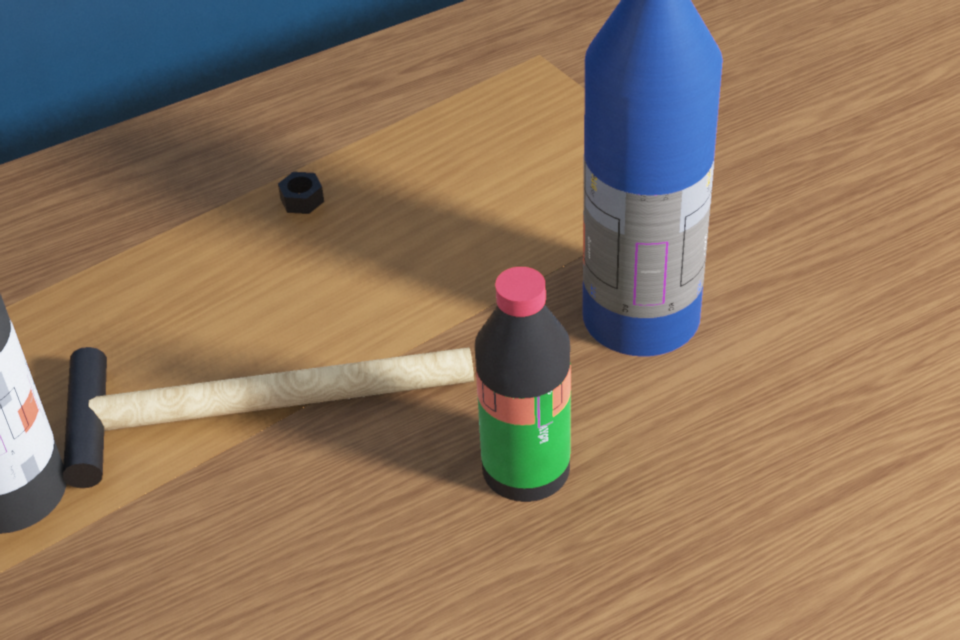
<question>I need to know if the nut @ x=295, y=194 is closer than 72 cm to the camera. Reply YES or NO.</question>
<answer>NO</answer>
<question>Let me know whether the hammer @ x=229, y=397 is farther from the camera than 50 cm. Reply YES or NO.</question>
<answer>YES</answer>
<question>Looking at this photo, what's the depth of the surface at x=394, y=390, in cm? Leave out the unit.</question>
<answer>110</answer>
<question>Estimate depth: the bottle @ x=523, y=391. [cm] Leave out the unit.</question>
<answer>96</answer>
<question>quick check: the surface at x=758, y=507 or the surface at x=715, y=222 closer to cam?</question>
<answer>surface at x=758, y=507</answer>
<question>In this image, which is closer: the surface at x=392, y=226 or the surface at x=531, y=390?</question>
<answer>surface at x=531, y=390</answer>
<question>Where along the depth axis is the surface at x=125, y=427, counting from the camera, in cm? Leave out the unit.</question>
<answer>109</answer>
